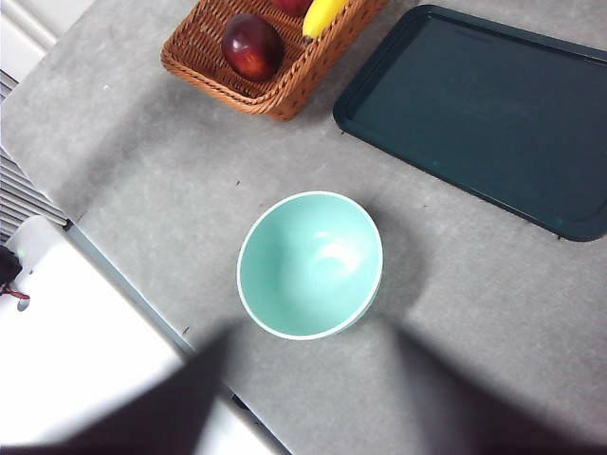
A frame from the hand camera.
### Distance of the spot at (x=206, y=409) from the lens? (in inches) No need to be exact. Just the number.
3

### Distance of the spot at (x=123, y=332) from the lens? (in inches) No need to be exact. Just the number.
17

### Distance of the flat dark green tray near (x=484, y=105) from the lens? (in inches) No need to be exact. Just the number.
15

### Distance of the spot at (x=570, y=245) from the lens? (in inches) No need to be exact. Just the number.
13

